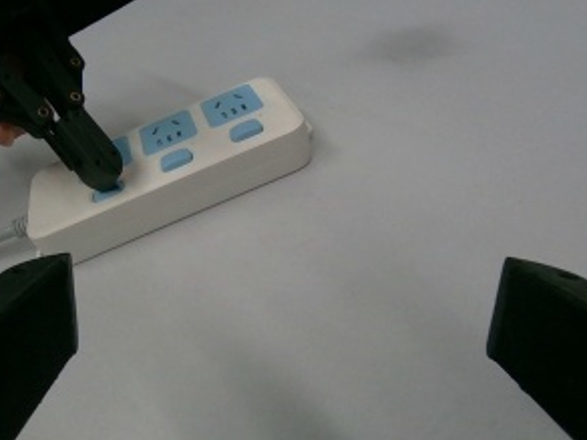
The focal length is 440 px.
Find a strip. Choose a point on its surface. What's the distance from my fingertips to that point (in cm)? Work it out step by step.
Where the fingertips would meet: at (271, 260), depth ≈ 11.2 cm
Strip: at (214, 161), depth ≈ 23.5 cm
Ahead = object depth - fingertip depth = 23.5 - 11.2 = 12.3 cm
Right of the fingertips ≈ -2.1 cm
Down from the fingertips ≈ -4.6 cm
Distance = sqrt(ahead^2 + right^2 + down^2) = sqrt(12.3^2 + (-2.1)^2 + (-4.6)^2) = 13.3 cm
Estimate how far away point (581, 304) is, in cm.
7.2
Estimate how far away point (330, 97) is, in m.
0.295
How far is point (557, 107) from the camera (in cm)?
22.9
